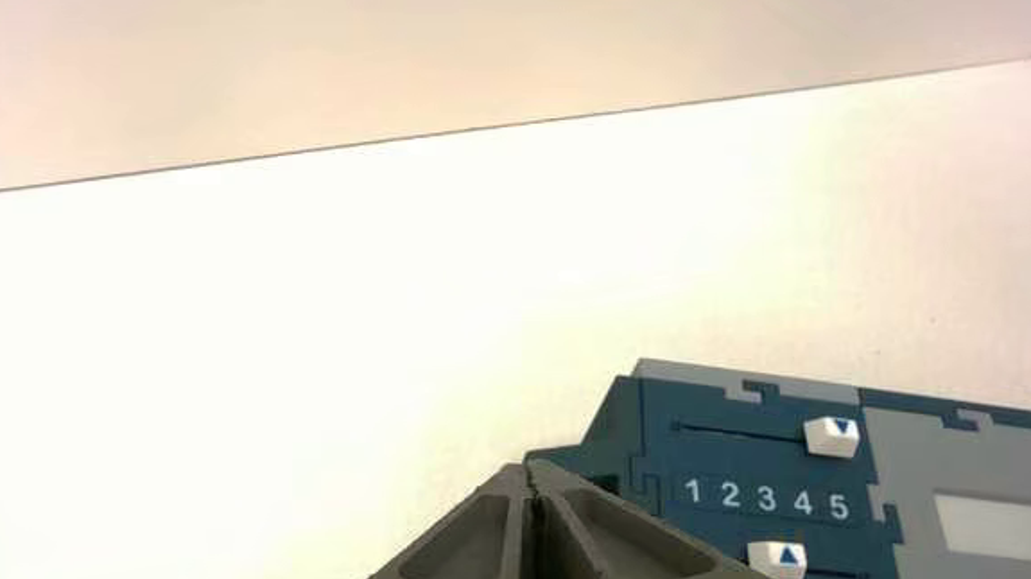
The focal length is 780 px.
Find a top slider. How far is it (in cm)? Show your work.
Location: (831, 438)
Edges: (803, 434), (860, 440)
Apparent size = √((860 − 803)² + (440 − 434)²) = 57 px
Actual size ≈ 2.2 cm
Distance from the camera = focal length × actual size ÷ apparent size = 780 × 2.2 ÷ 57 = 30.1 cm
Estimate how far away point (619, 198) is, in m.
0.507
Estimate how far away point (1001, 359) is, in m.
0.476
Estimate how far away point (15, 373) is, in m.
0.388
